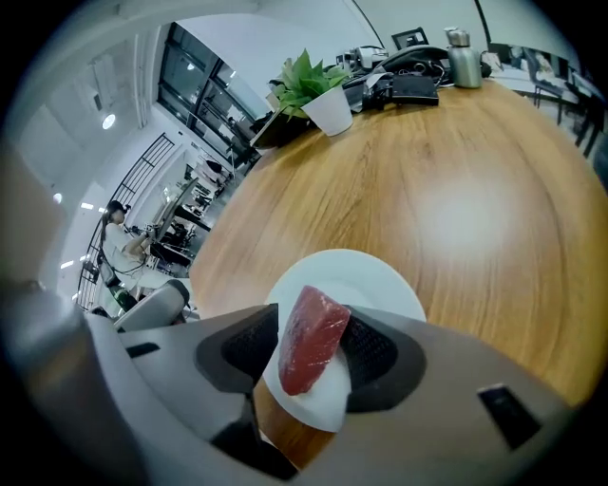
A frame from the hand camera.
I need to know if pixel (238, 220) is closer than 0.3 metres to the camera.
no

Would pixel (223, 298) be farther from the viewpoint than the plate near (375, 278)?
yes

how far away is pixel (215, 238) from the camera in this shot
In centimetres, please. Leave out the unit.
45.3

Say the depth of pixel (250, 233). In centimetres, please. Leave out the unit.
29.3

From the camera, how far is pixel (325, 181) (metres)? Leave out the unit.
0.220

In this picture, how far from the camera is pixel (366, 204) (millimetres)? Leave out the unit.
152

